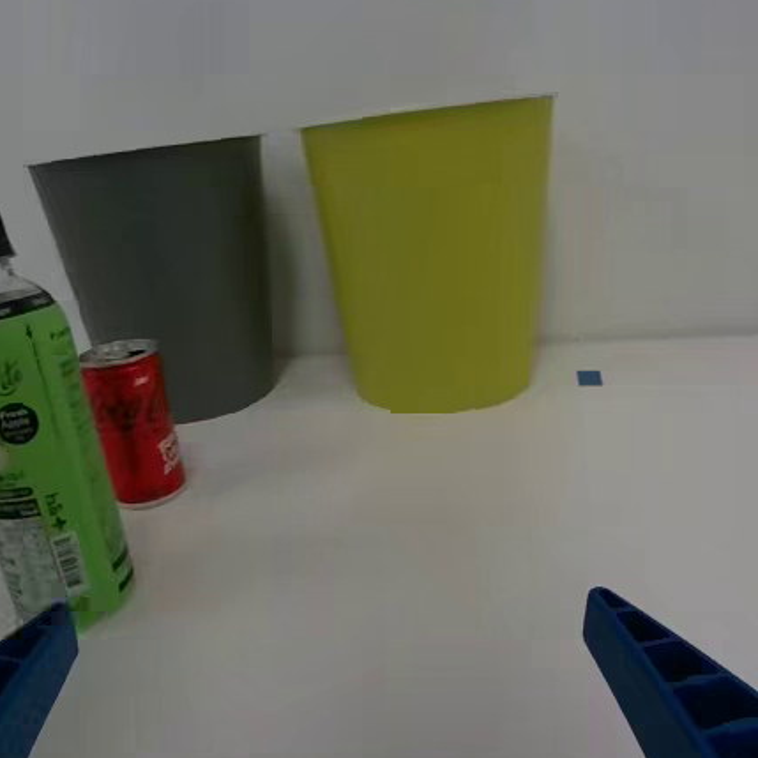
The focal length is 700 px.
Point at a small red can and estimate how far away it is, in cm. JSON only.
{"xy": [126, 391], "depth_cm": 43.7}
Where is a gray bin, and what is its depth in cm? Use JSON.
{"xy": [184, 250], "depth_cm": 54.9}
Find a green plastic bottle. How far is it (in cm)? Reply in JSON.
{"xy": [7, 375], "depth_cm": 30.2}
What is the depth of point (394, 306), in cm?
53.0
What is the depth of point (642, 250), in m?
0.644
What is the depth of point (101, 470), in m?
0.350
